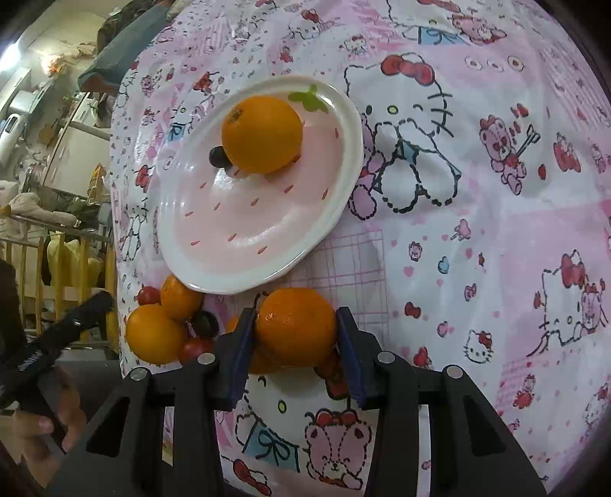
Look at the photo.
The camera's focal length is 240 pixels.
In this image, the depth of point column 428, row 336 is roughly 99 mm.
The 3D distance between point column 300, row 406 and point column 390, row 325 comes to 79 mm.
Point column 226, row 73 sits deeper in the scene than point column 390, row 325, by 110 mm.
The range from the camera to point column 156, row 328 is 169 mm.
